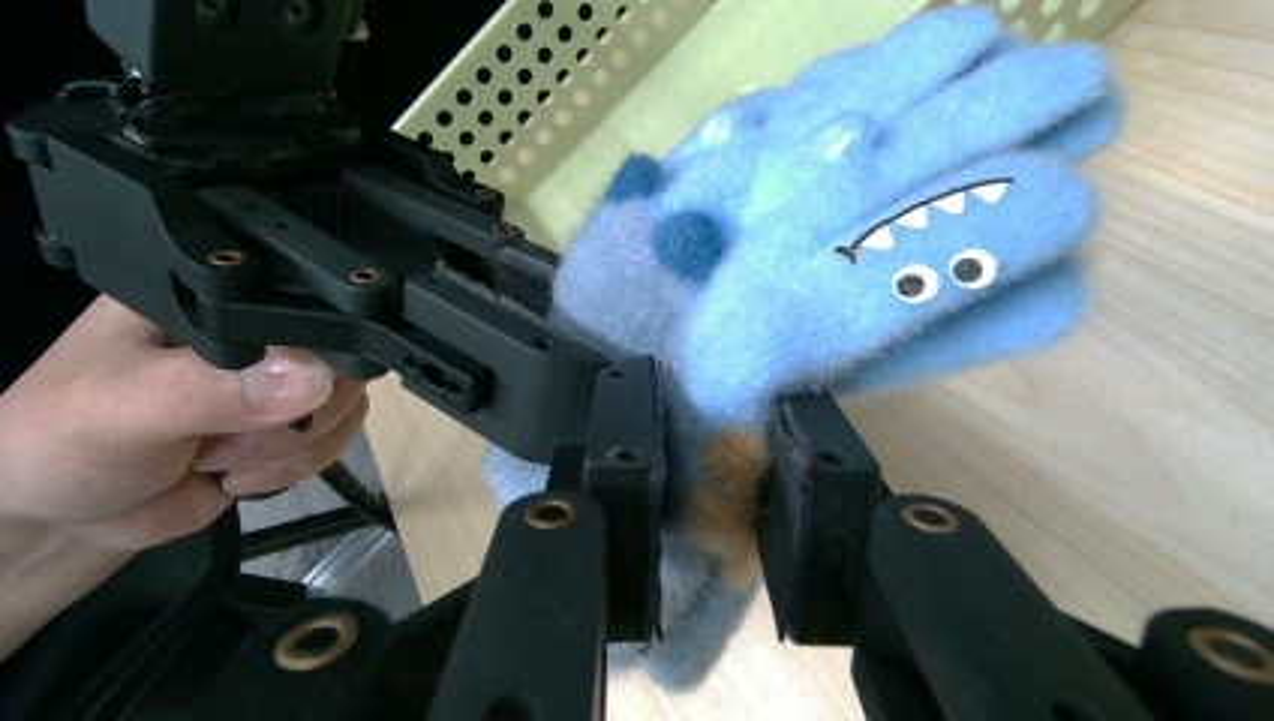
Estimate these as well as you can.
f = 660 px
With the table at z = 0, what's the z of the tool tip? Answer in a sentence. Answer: The tips are 12.5 cm up.
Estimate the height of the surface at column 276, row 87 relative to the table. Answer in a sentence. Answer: It's 17.3 cm up.
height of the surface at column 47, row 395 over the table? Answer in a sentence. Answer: Its height is 17.2 cm.
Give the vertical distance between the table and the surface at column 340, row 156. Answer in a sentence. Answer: It's 15.6 cm up.
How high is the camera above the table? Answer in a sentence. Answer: It's 21.5 cm up.
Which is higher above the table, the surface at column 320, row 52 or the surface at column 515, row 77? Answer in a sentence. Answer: It's the surface at column 320, row 52.
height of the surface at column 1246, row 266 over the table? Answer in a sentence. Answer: It's 0.0 cm up.
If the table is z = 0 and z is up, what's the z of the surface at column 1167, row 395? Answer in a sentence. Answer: It's 0.0 cm up.
